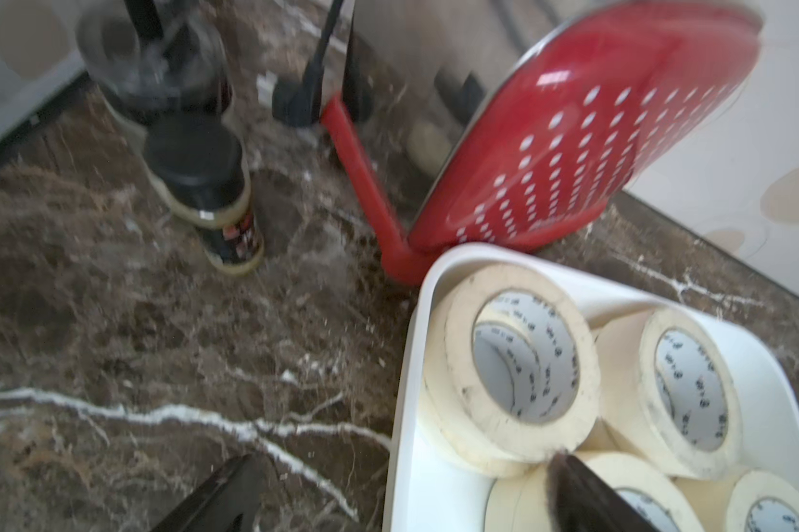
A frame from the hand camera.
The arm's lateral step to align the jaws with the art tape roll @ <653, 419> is seven inches right.
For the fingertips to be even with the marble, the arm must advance four inches.
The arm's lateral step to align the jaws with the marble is seven inches left.
